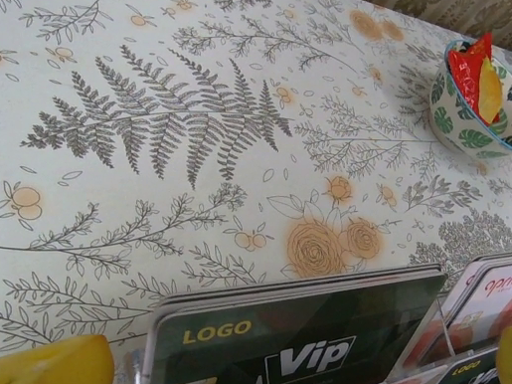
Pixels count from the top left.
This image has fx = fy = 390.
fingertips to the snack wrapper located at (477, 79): 30.7 cm
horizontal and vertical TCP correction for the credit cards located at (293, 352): 0.3 cm to the left, then 0.6 cm down
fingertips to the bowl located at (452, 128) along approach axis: 25.8 cm
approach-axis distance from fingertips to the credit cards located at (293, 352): 0.5 cm
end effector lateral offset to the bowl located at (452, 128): 13.1 cm to the right
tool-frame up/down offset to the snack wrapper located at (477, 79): 2.9 cm up
